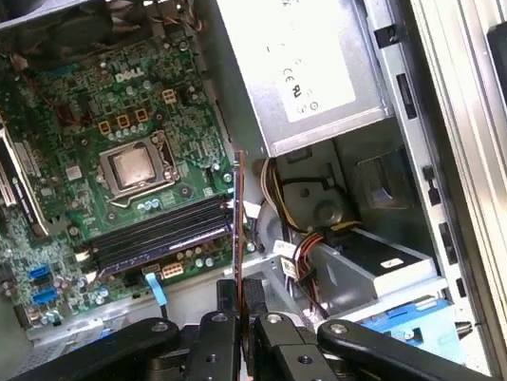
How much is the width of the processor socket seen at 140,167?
68 millimeters, roughly.
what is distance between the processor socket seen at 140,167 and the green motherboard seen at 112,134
Somewhere around 40 millimeters.
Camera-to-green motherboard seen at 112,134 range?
It's 350 millimeters away.
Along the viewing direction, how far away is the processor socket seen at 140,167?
356 millimeters.
